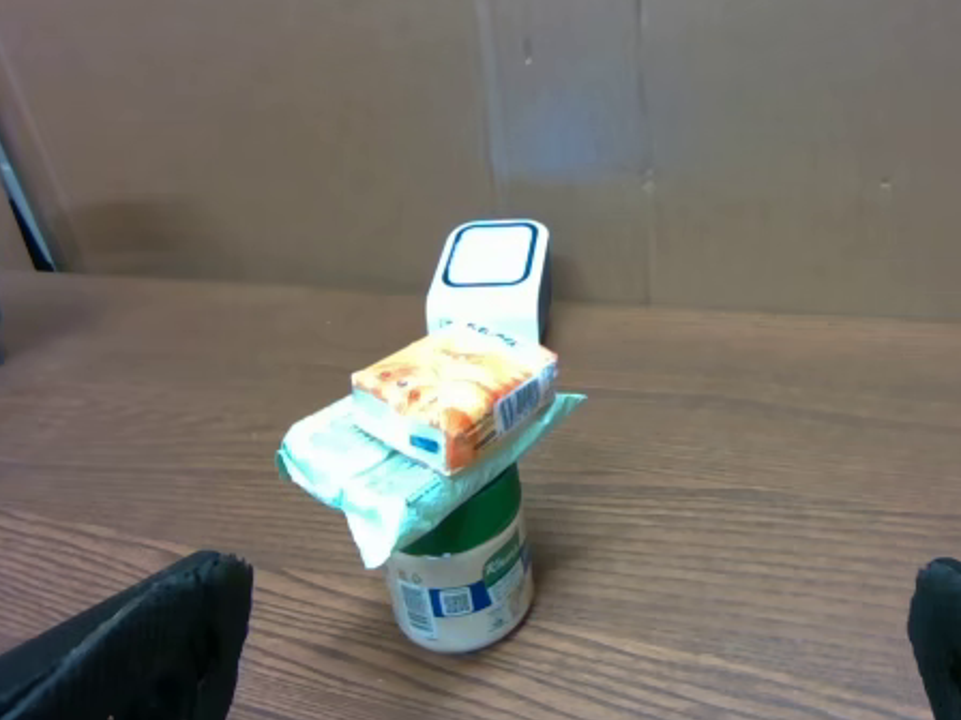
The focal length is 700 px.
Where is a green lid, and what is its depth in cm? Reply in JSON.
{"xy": [485, 513], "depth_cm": 28.9}
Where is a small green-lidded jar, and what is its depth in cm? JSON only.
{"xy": [462, 588], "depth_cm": 29.3}
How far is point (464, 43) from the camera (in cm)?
61.2
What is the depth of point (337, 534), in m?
0.39
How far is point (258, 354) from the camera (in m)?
0.62
